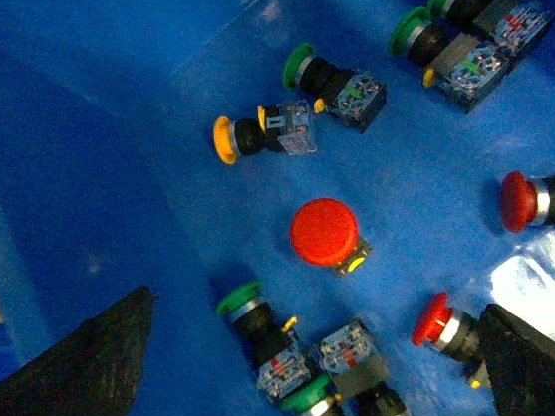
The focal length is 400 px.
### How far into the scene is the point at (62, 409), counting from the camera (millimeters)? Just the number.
67

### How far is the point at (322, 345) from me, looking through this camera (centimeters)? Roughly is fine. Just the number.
24

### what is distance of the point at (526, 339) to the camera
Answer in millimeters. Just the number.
84

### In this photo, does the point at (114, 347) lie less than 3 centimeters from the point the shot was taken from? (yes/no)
No

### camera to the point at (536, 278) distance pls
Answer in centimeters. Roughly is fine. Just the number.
23

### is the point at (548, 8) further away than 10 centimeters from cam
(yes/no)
Yes

